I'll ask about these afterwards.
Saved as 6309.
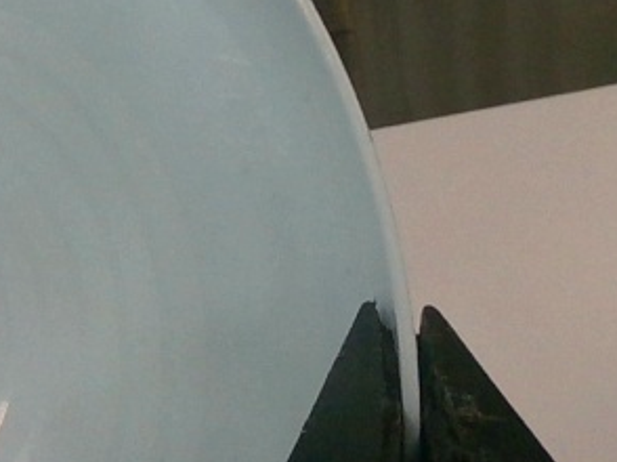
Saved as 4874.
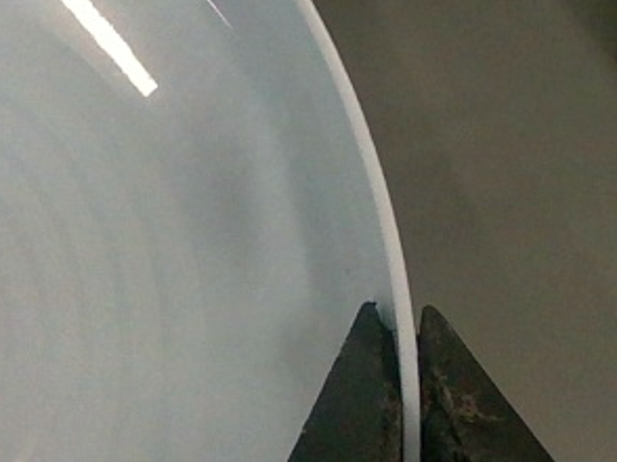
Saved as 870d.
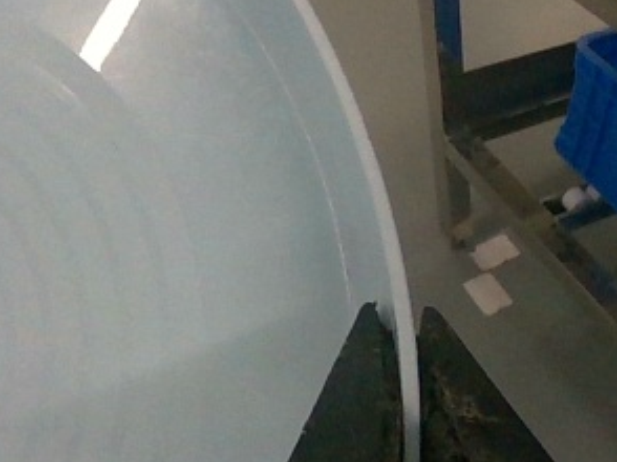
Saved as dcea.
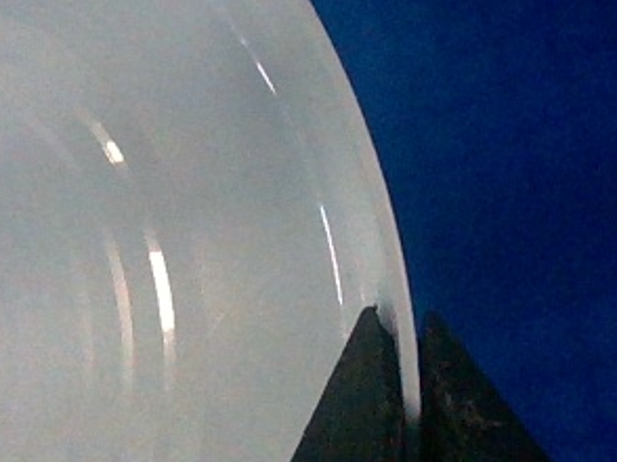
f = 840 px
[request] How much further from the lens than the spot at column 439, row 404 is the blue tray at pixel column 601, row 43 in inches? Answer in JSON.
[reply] {"result_in": 8.9}
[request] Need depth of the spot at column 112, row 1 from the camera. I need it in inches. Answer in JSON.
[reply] {"result_in": 4.8}
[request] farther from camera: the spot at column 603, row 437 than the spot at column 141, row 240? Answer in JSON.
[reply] {"result": true}
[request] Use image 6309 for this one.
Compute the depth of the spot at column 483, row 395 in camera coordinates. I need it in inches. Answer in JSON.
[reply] {"result_in": 3.3}
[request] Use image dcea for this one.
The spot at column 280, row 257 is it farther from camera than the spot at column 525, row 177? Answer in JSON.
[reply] {"result": false}
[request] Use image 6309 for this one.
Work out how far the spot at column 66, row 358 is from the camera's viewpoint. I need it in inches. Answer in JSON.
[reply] {"result_in": 5.0}
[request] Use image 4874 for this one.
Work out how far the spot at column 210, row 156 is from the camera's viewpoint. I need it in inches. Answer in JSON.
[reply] {"result_in": 4.5}
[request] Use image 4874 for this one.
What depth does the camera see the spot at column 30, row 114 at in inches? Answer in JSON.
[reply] {"result_in": 5.1}
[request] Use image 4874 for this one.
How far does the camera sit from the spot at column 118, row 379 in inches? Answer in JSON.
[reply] {"result_in": 4.8}
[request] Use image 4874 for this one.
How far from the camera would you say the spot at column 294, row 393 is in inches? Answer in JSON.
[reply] {"result_in": 4.4}
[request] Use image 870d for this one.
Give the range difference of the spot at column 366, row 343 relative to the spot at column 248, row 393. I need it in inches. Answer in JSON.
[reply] {"result_in": -1.1}
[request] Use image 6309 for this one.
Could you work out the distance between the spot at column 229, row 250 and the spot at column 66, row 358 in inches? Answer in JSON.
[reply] {"result_in": 1.2}
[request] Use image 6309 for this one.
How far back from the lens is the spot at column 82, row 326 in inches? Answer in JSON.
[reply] {"result_in": 5.0}
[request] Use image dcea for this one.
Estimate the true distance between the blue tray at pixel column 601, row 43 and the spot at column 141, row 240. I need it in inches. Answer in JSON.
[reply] {"result_in": 9.4}
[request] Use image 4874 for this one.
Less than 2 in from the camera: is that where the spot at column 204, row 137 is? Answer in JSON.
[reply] {"result": false}
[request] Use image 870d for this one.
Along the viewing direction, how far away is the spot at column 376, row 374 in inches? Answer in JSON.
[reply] {"result_in": 3.3}
